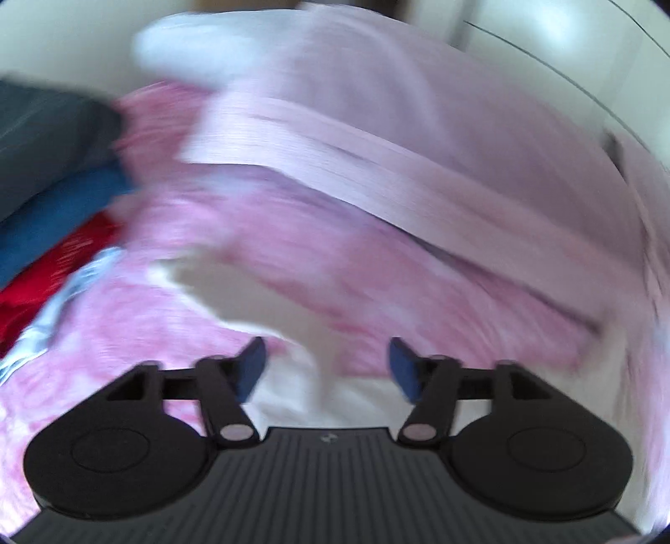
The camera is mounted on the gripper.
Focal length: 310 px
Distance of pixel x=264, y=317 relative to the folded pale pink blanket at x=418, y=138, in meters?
Just about 0.232 meters.
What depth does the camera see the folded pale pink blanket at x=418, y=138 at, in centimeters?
About 29.3 centimeters from the camera.
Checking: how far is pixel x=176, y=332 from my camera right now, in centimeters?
Around 23.7 centimeters.
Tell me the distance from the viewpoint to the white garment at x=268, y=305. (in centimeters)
Its depth is about 27.2 centimeters.
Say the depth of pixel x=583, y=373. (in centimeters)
It's roughly 29.2 centimeters from the lens.
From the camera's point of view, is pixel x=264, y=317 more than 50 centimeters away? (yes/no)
No.
